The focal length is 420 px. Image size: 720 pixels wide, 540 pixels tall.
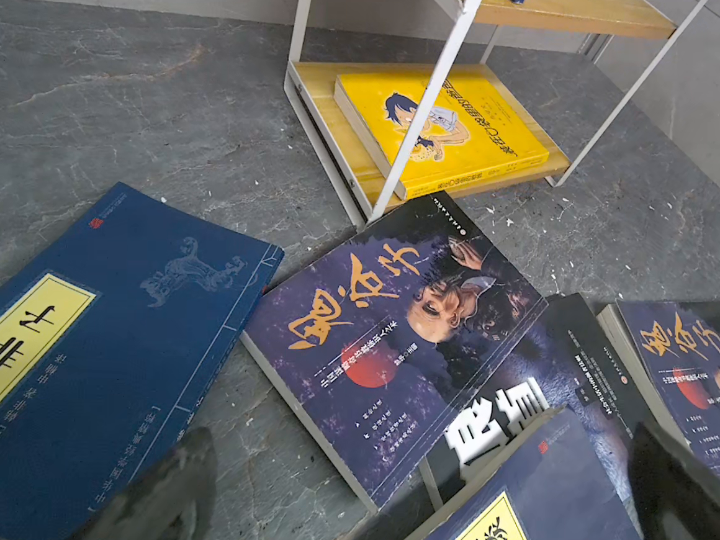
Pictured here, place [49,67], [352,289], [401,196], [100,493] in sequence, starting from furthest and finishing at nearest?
1. [49,67]
2. [401,196]
3. [352,289]
4. [100,493]

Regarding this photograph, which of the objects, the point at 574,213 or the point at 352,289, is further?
the point at 574,213

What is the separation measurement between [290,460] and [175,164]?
0.25 meters

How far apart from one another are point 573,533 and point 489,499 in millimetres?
65

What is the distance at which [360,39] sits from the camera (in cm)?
57.4

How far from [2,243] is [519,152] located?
0.44 m

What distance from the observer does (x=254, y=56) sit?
19.11 inches

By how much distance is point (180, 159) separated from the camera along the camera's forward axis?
1.252ft

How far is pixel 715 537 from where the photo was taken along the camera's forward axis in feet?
0.20

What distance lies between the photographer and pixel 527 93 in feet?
2.04

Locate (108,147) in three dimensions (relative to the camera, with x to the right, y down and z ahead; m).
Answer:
(-0.202, -0.097, 0.371)

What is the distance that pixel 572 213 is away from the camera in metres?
0.48

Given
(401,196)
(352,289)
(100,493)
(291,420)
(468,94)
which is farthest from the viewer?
(468,94)

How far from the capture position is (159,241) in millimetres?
318

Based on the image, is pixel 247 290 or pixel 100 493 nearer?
pixel 100 493

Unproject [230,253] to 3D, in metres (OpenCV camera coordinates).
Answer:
(-0.090, -0.013, 0.319)

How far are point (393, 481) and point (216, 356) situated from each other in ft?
0.42

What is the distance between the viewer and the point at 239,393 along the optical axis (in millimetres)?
292

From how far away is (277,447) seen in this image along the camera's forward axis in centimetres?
28.0

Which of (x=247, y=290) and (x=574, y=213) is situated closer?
(x=247, y=290)

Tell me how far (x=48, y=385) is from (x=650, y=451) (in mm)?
290

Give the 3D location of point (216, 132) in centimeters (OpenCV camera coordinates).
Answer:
(-13.2, -12.4, 40.8)

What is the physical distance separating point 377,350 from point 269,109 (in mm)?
276
